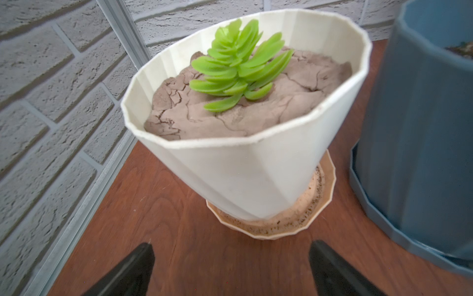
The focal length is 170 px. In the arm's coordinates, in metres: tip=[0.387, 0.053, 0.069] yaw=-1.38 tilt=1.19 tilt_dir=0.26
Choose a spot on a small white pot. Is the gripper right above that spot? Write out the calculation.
Small white pot: at (250, 174)
Where the gripper would land: (246, 267)
Offset right in the picture ~ 0.015 m
Offset up in the picture ~ 0.015 m
Picture right, in the arm's axes = (cos(yaw), sin(yaw)) = (cos(-1.38), sin(-1.38)) = (0.190, -0.982)
Picture up, in the arm's axes = (-sin(yaw), cos(yaw)) = (0.982, 0.190)
Move = offset right * picture right + offset up * picture up = 0.015 * (0.190, -0.982) + 0.015 * (0.982, 0.190) = (0.018, -0.012) m
Target = tip + move = (0.387, 0.053) + (0.018, -0.012) = (0.405, 0.041) m
Length of the move = sqrt(0.018**2 + (-0.012)**2) = 0.022 m
Lined up (within 0.02 m)? 0.022 >= 0.02, so no
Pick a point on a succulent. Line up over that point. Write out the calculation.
Succulent: at (237, 76)
Where the gripper would land: (246, 267)
Offset right in the picture ~ 0.013 m, ignoring height (the point only appears left of the landing spot because of the viewpoint)
Offset up in the picture ~ 0.074 m
Picture right, in the arm's axes = (cos(yaw), sin(yaw)) = (cos(-1.38), sin(-1.38)) = (0.190, -0.982)
Picture up, in the arm's axes = (-sin(yaw), cos(yaw)) = (0.982, 0.190)
Move = offset right * picture right + offset up * picture up = 0.013 * (0.190, -0.982) + 0.074 * (0.982, 0.190) = (0.075, 0.001) m
Target = tip + move = (0.387, 0.053) + (0.075, 0.001) = (0.462, 0.054) m
Length of the move = sqrt(0.075**2 + 0.001**2) = 0.075 m
Lined up before moving (within 0.02 m)? 0.075 >= 0.02, so no
